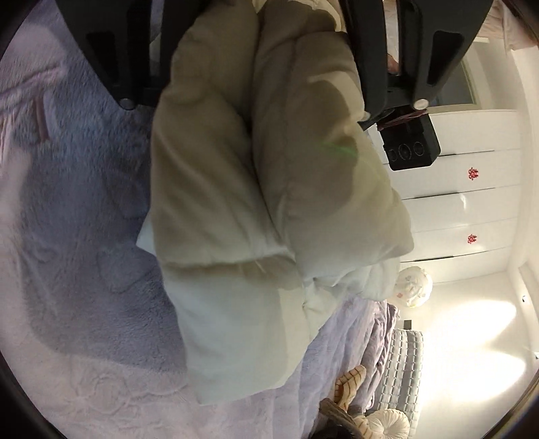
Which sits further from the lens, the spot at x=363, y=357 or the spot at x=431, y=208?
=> spot at x=431, y=208
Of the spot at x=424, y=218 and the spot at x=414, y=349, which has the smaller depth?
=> spot at x=414, y=349
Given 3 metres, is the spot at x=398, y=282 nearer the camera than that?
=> Yes.
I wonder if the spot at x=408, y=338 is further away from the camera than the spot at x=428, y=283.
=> No.
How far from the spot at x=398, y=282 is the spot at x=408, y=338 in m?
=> 0.68
